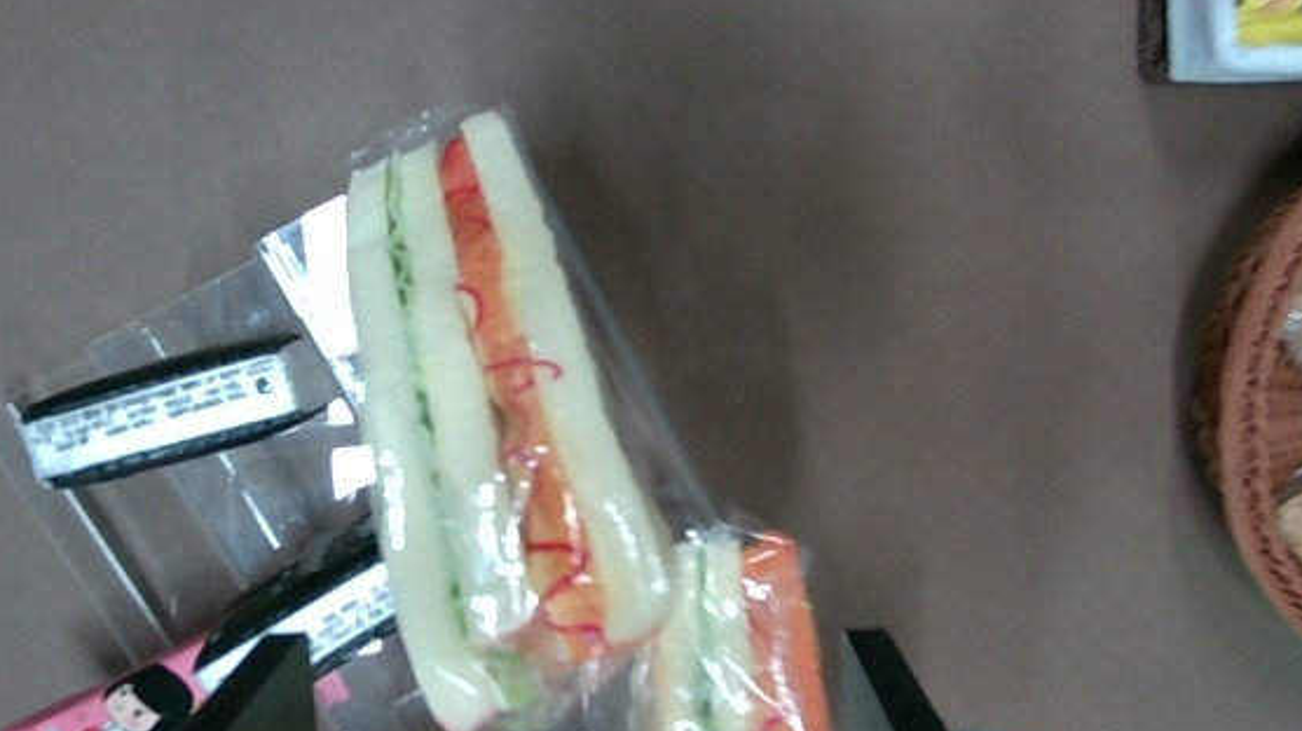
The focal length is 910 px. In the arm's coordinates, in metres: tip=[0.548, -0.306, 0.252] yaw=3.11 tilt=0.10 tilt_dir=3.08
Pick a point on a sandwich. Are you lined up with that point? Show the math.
Sandwich: pixel (525, 544)
Spot straight below the gripper: (583, 612)
Gap right in the image ≈ -0.010 m
Gap up in the image ≈ 0.012 m
Image right, in the arm's axes = (cos(yaw), sin(yaw)) = (cos(3.11), sin(3.11)) = (-1.000, 0.032)
Image up, in the arm's axes = (-sin(yaw), cos(yaw)) = (-0.032, -1.000)
Move = gap right × image right + gap up × image up = -0.010 × (-1.000, 0.032) + 0.012 × (-0.032, -1.000) = (0.010, -0.012) m
New position = tip + move = (0.548, -0.306) + (0.010, -0.012) = (0.558, -0.318) m
Distance to move = √(0.010² + (-0.012)²) = 0.016 m
Lined up (within 0.02 m)? 0.016 < 0.02, so yes
